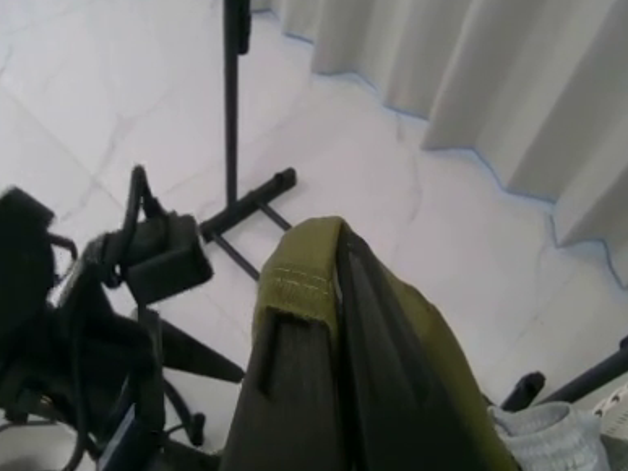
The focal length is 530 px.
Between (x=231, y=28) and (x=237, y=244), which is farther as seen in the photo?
(x=237, y=244)

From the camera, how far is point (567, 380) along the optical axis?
3.640ft

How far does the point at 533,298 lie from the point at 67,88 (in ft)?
4.338

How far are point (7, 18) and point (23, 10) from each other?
63 millimetres

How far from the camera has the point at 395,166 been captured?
1408 mm

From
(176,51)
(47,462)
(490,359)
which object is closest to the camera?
(47,462)

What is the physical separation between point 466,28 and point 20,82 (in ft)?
3.851

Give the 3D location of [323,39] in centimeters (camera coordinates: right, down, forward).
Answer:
(2.4, -55.6, 151.3)

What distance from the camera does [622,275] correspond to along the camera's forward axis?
1.251 m

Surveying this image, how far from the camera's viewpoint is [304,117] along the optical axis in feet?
4.842

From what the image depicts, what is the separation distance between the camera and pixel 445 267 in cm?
124.0

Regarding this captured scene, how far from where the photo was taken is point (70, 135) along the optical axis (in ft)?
4.334

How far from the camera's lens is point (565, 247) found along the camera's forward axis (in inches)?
51.48

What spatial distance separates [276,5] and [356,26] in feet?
1.141

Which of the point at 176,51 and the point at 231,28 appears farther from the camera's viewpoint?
the point at 176,51

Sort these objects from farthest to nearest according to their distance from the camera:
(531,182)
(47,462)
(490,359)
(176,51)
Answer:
(176,51), (531,182), (490,359), (47,462)

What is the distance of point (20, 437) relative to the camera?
680mm

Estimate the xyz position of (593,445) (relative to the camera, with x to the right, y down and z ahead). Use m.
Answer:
(0.252, 0.191, 0.482)

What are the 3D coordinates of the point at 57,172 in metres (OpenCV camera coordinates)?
(-0.631, -0.155, 1.247)

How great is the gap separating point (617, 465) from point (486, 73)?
871mm

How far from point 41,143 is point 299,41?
836 mm

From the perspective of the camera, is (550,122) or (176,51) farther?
(176,51)

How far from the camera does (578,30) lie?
1083 mm
